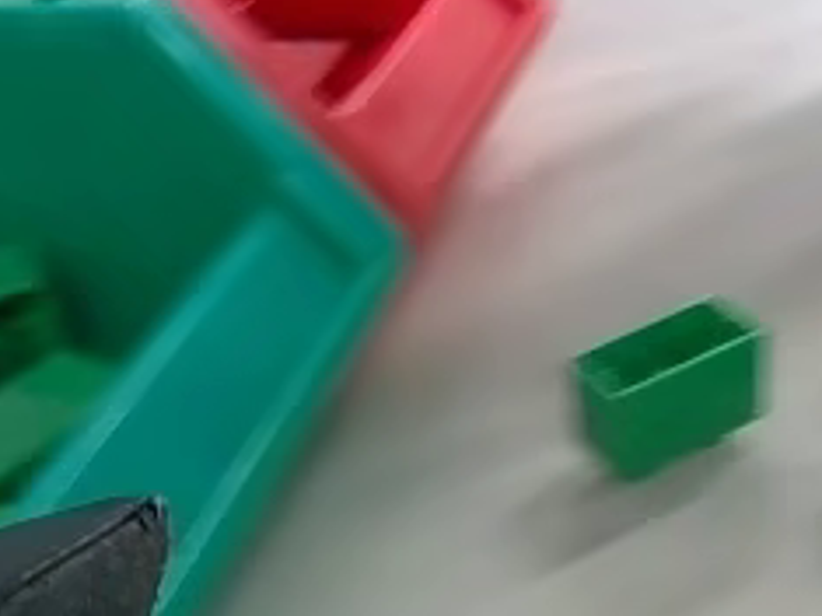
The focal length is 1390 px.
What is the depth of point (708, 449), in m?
0.266
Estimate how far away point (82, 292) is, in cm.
28.9
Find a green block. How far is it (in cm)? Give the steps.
Pixel: (662, 390)
Opposite edges: (581, 430), (763, 347)
Size in the image = √((763 − 581)² + (430 − 347)²) = 200 px
True size ≈ 3.7 cm
Depth = focal length × true size / size in the image = 1390 × 3.7 / 200 = 25.7 cm
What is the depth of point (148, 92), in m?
0.256
